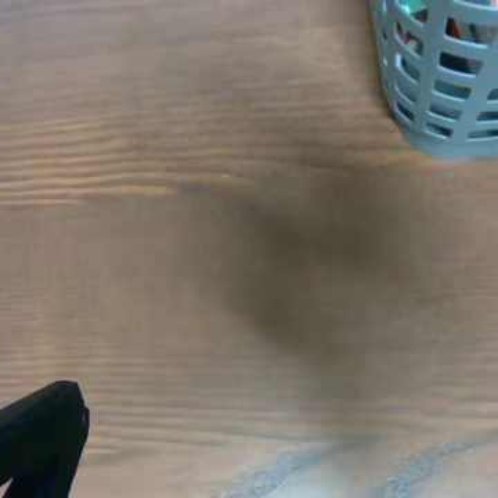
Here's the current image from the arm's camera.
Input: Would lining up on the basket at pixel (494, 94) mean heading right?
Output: yes
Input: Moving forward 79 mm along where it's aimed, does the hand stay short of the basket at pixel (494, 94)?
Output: yes
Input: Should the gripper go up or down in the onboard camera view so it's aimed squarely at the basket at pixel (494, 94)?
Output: up
